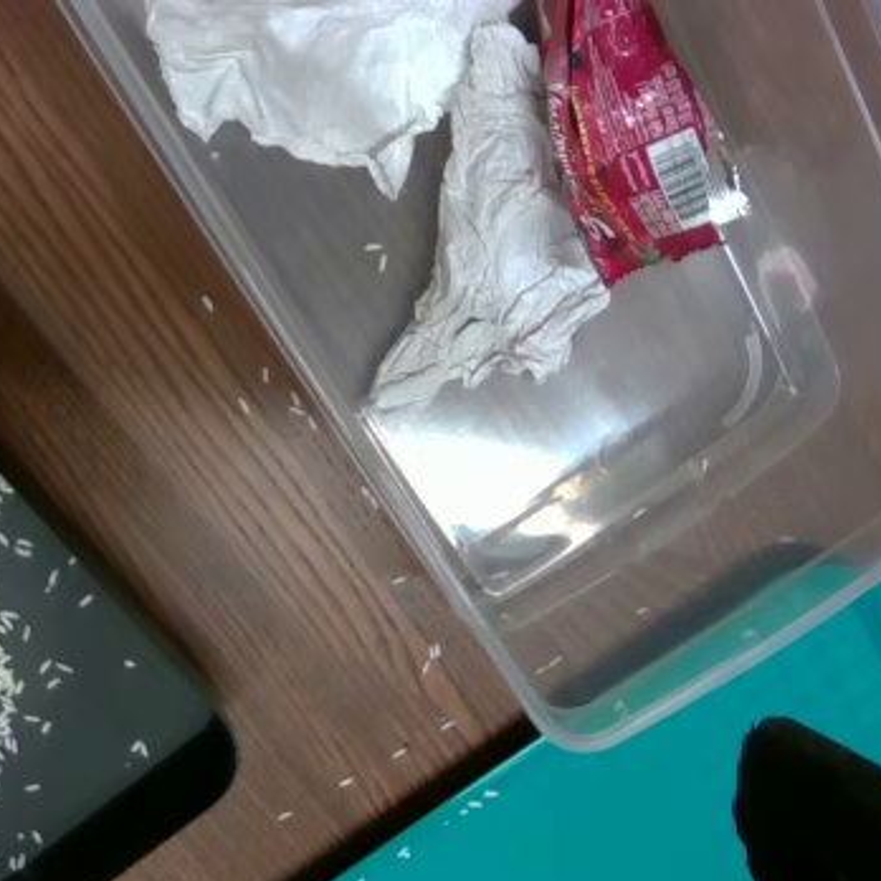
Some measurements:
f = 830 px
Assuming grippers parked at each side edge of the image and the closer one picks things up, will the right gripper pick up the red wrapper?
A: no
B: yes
B
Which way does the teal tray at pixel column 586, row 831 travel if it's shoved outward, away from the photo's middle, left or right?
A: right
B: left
A
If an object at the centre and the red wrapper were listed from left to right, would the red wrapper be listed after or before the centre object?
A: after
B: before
A
